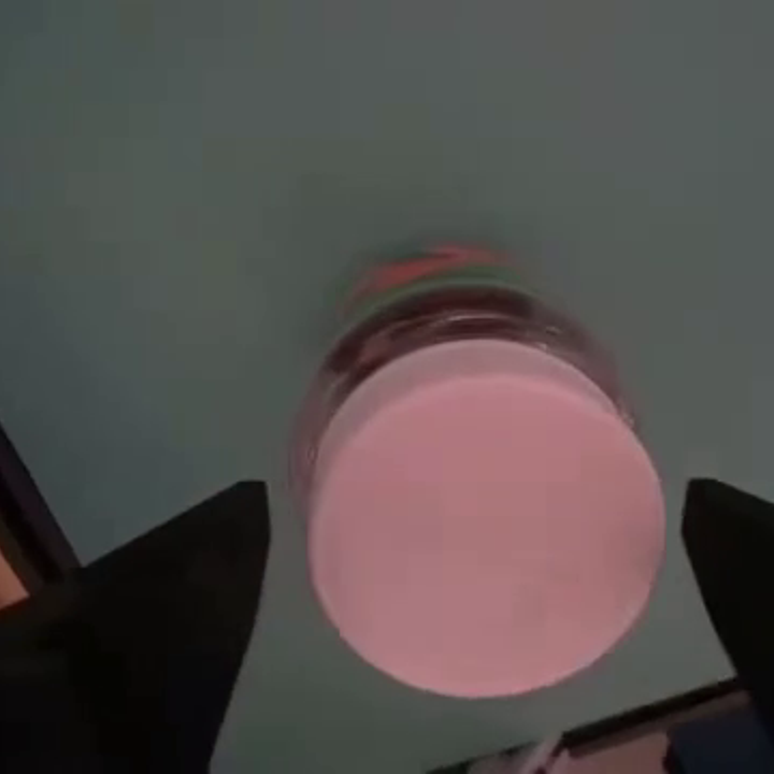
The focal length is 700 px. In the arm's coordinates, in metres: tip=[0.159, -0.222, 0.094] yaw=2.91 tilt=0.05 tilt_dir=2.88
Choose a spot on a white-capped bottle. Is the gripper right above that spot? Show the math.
White-capped bottle: at (478, 536)
Spot straight below the gripper: (479, 514)
Gap right in the image ≈ -0.002 m
Gap up in the image ≈ 0.008 m (as if seen from straight overhead; perspective puts the point's pixel below the landing spot)
Image right, in the arm's axes = (cos(yaw), sin(yaw)) = (cos(2.91), sin(2.91)) = (-0.973, 0.230)
Image up, in the arm's axes = (-sin(yaw), cos(yaw)) = (-0.230, -0.973)
Move = gap right × image right + gap up × image up = -0.002 × (-0.973, 0.230) + 0.008 × (-0.230, -0.973) = (0.000, -0.008) m
New position = tip + move = (0.159, -0.222) + (0.000, -0.008) = (0.159, -0.230) m
Distance to move = √(0.000² + (-0.008)²) = 0.008 m
Lined up (within 0.02 m)? 0.008 < 0.02, so yes
